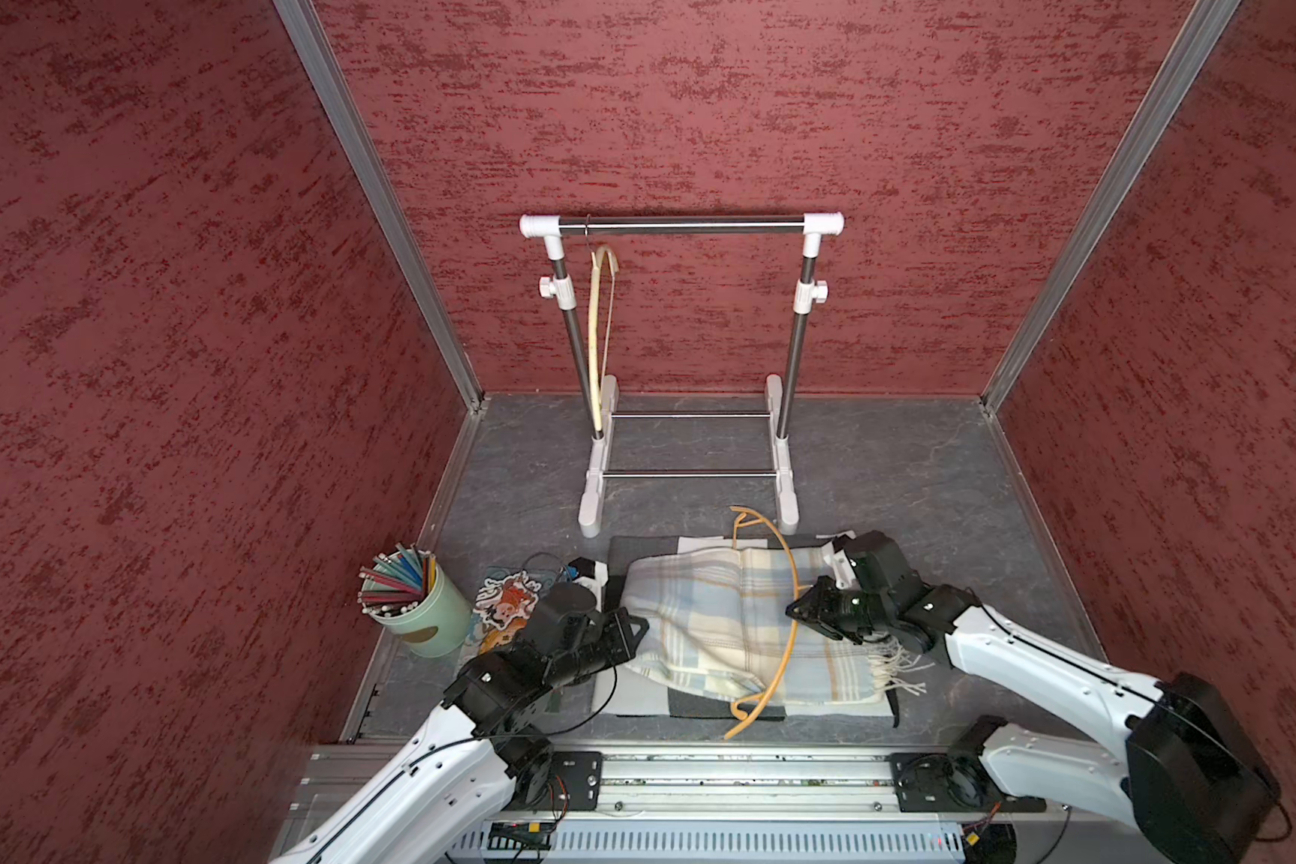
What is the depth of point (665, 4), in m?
0.711
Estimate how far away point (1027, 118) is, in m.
0.824
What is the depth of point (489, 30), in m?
0.735
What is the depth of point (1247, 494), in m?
0.681
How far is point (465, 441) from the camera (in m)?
1.206
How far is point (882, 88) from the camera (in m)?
0.789
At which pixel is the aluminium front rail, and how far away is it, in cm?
(647, 785), 76.8 cm
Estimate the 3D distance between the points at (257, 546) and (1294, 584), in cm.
123.6
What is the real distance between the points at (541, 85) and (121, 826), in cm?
98.0
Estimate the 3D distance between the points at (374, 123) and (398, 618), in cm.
73.7
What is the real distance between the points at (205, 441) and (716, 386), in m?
0.881
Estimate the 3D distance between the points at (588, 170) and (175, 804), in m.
0.954
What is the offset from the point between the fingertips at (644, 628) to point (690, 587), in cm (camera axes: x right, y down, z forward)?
6.4, -3.8, 8.5
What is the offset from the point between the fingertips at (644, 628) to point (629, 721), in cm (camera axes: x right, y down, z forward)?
-2.4, 14.2, 1.5
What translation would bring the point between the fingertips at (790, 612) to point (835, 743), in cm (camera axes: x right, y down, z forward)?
6.0, 18.0, -3.8
